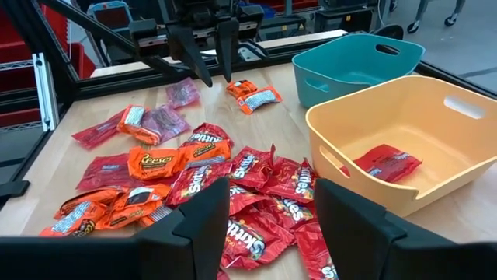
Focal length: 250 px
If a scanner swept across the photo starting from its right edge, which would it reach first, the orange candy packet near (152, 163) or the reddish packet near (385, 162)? the reddish packet
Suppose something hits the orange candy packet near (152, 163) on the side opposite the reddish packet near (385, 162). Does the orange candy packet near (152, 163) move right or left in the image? right
